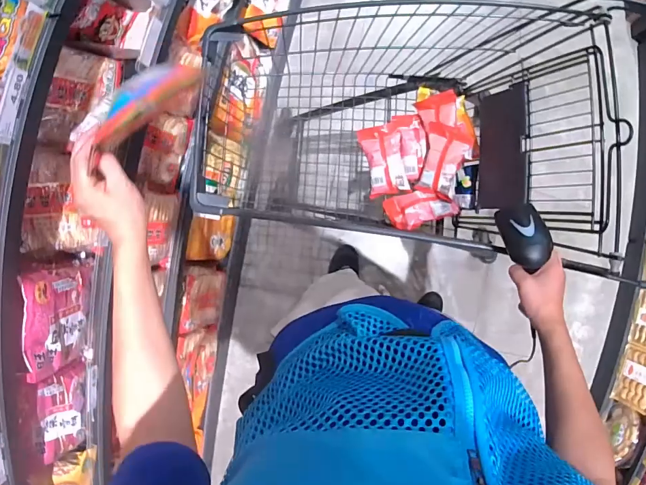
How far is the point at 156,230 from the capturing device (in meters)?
0.828

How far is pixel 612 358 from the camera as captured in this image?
1.204m

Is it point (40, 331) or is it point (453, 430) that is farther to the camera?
point (40, 331)

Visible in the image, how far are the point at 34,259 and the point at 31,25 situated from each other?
37.9cm

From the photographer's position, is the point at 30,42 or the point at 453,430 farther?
the point at 30,42

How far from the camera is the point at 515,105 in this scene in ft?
2.462

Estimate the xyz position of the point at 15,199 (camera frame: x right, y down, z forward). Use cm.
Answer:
(-36.5, -5.8, 39.6)

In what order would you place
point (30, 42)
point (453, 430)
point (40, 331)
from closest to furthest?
1. point (453, 430)
2. point (30, 42)
3. point (40, 331)

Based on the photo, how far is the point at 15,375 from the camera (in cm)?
42.6

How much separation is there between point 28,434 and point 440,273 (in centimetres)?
126.8

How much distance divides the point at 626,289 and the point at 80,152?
5.303 ft

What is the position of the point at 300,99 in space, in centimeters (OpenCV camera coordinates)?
(-9.3, -60.0, 167.8)

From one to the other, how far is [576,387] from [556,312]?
0.369ft

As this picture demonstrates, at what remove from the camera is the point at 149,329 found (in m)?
0.405

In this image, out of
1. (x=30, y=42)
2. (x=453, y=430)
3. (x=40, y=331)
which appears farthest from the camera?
(x=40, y=331)

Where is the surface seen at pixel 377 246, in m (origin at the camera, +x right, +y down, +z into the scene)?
(0.190, 0.014, 1.446)

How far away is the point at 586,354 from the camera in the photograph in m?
1.306

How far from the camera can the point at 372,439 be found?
240 mm

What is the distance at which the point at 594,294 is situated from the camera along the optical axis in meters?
1.337

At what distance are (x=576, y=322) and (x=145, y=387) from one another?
1504mm

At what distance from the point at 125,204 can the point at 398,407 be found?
1.133 ft

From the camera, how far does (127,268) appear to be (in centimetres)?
41.5
